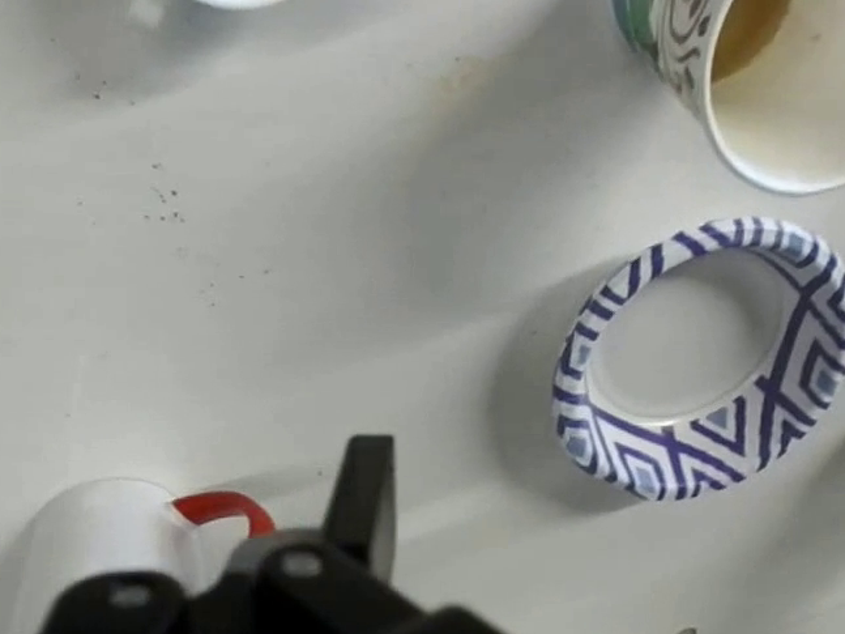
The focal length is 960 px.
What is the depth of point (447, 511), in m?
0.50
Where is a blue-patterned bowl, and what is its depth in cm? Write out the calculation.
Pixel: (807, 369)
Edges: (577, 466), (833, 250)
Apparent span = sqrt((833 - 577)**2 + (466 - 250)**2) = 335 px
Actual span ~ 14.9 cm
Distance = focal length * actual span / apparent span = 960 * 14.9 / 335 = 42.7 cm
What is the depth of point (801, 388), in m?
0.48
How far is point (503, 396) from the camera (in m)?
0.47
